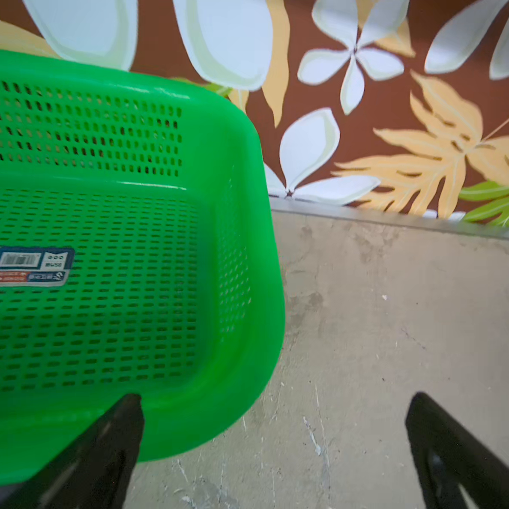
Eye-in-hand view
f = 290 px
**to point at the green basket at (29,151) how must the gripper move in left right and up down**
Left: 23.2 centimeters, then up: 4.2 centimeters.

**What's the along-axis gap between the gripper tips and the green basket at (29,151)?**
21.5 centimeters.

